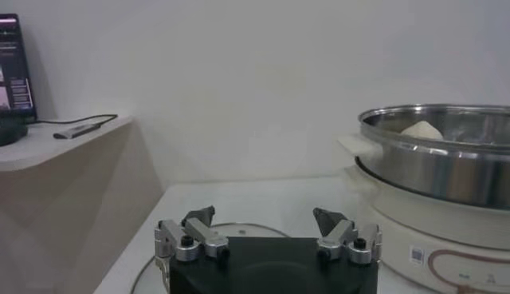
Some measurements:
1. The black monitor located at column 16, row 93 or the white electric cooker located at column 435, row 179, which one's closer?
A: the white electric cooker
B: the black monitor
A
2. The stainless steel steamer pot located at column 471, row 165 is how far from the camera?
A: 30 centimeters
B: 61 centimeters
A
